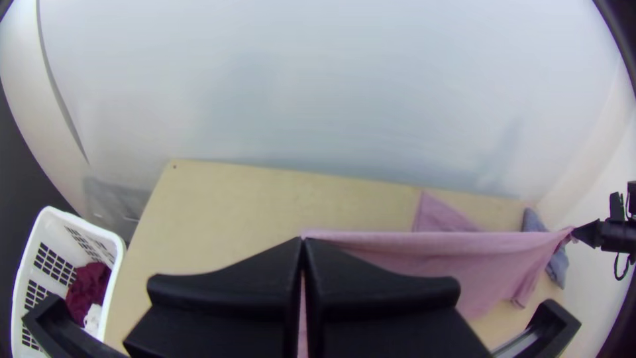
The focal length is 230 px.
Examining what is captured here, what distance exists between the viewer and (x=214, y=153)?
0.478 meters

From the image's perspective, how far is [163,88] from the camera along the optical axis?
0.351 metres

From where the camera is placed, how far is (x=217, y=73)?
0.342 m

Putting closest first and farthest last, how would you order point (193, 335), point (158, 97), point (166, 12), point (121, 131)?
point (193, 335)
point (166, 12)
point (158, 97)
point (121, 131)

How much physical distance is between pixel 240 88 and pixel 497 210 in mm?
722

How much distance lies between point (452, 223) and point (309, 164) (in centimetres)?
36.2

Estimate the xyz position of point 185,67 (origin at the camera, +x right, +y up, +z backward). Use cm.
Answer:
(-20.5, 20.3, -32.6)

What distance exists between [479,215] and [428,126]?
0.936ft

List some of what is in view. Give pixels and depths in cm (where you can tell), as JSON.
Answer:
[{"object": "pink cloth", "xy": [424, 246]}, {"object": "white basket", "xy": [114, 241], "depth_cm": 32.8}]

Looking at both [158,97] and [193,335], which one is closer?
[193,335]

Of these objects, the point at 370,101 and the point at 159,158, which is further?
the point at 159,158

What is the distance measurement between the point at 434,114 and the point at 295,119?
28.3 cm

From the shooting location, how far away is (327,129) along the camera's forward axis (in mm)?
435

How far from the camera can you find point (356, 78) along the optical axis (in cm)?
35.3

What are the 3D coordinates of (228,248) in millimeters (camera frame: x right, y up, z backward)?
(-124, -110, -360)

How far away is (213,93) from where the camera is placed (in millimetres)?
371

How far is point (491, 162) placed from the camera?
472 mm

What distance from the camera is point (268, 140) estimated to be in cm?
45.4
